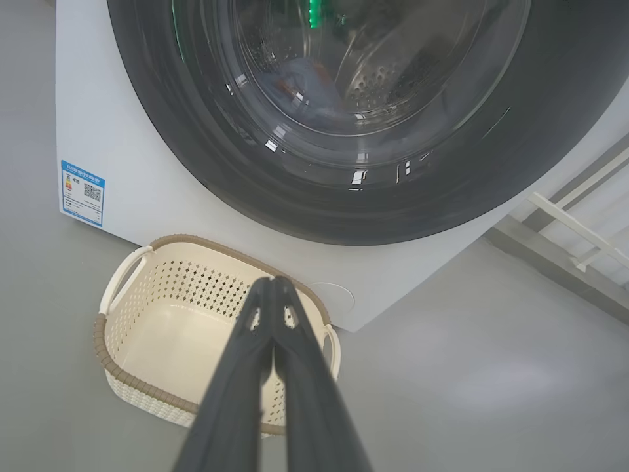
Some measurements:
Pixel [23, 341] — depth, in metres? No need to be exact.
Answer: About 0.36 metres
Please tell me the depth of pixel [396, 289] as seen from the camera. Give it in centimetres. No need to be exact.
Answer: About 55 centimetres
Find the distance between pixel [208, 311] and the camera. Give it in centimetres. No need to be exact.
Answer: About 52 centimetres
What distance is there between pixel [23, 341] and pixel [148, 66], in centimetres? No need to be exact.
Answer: About 37 centimetres
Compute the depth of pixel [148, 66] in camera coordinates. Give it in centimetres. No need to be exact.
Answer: About 30 centimetres
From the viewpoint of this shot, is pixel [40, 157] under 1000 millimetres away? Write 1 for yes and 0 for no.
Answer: 1
